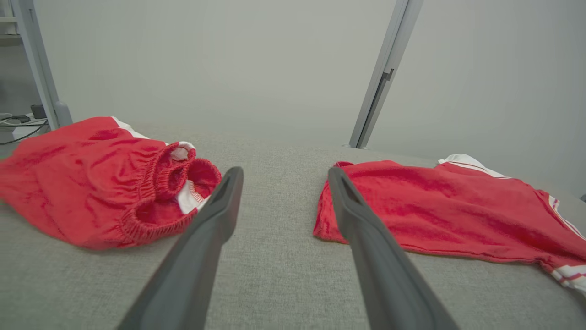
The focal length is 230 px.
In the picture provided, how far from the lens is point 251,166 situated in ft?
1.086

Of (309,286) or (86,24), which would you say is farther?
(86,24)

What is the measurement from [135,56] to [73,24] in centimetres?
17.8

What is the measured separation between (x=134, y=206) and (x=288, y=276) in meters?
0.144

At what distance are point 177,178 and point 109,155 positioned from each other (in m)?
0.091

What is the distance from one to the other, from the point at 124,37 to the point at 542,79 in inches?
49.21

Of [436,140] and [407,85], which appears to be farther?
[436,140]

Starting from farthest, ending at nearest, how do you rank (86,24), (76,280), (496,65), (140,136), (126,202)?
(496,65)
(86,24)
(140,136)
(126,202)
(76,280)

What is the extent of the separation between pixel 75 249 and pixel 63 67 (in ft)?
2.512

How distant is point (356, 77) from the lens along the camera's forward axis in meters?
0.666

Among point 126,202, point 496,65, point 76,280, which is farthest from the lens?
point 496,65

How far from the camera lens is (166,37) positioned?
607mm

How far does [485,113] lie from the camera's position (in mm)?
718

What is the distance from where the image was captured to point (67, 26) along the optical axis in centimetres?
58.0

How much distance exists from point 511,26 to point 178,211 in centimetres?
91.4

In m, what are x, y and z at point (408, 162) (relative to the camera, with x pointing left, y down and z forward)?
(-0.231, 0.005, 0.452)

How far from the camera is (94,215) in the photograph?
0.660 feet

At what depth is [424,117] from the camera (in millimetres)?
728

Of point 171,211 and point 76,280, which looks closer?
point 76,280

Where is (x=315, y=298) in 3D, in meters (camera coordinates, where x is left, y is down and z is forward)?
(-0.019, 0.116, 0.187)

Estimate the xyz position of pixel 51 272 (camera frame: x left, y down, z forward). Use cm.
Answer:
(19.3, 9.0, 16.6)

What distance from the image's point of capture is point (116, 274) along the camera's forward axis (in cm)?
17.5

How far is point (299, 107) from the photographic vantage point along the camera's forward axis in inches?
27.96
